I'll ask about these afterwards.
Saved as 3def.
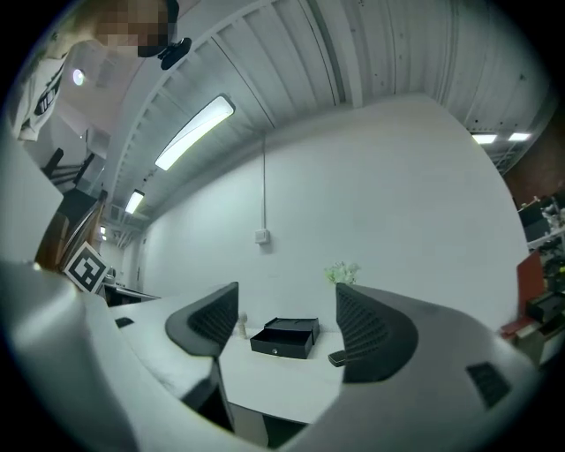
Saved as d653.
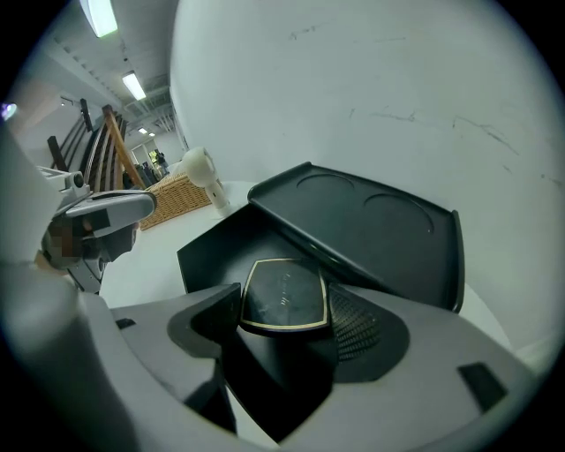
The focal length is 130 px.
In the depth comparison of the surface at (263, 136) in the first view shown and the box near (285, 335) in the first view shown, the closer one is the box near (285, 335) in the first view shown.
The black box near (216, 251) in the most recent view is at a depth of 18.0 centimetres.
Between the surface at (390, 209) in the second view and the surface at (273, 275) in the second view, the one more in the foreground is the surface at (273, 275) in the second view.
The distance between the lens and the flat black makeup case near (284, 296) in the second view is 8.8 centimetres.
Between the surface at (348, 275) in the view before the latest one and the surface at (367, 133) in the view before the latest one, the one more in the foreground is the surface at (348, 275) in the view before the latest one.
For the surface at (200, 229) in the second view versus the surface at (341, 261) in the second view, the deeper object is the surface at (200, 229) in the second view.
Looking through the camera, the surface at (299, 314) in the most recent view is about 7.7 centimetres away.
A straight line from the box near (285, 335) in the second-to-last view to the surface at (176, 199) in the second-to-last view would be 305.3 centimetres long.
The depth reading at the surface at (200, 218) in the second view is 31.1 centimetres.
